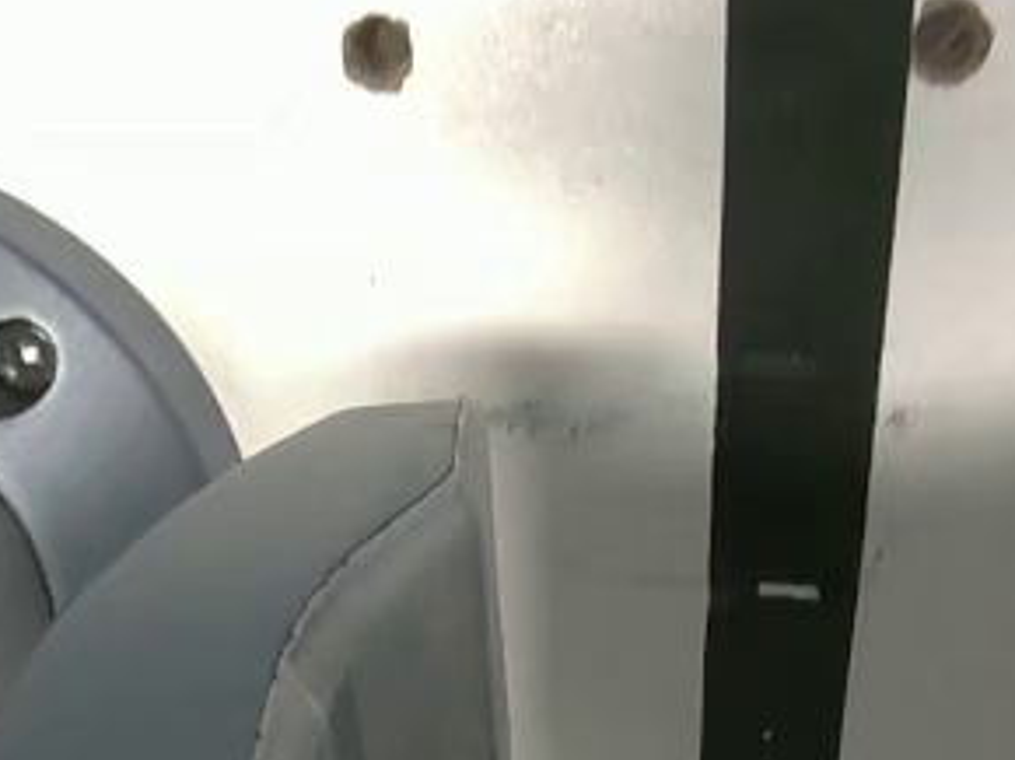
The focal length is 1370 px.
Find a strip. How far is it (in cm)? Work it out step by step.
Location: (803, 401)
Edge pixels: (714, 438), (874, 453)
Size in pixels = √((874 − 714)² + (453 − 438)²) = 161 px
Physical size ≈ 2.0 cm
Distance from the camera = focal length × physical size / size in pixels = 1370 × 2.0 / 161 = 17.0 cm
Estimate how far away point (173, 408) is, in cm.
18.3
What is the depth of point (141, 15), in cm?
16.4
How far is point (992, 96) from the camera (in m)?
0.150
